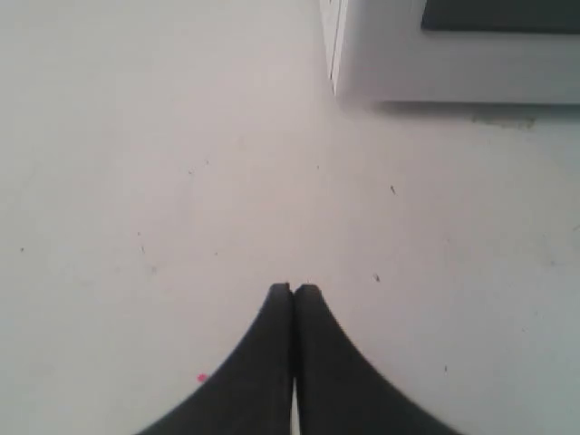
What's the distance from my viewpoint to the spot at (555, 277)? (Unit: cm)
27.0 cm.

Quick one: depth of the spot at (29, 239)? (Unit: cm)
26.8 cm.

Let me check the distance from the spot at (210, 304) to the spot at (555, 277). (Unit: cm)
20.4 cm.

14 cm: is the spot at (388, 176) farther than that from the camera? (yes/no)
Yes.

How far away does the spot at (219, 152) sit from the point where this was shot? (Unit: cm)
33.4 cm.

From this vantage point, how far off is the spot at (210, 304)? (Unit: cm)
24.5 cm.

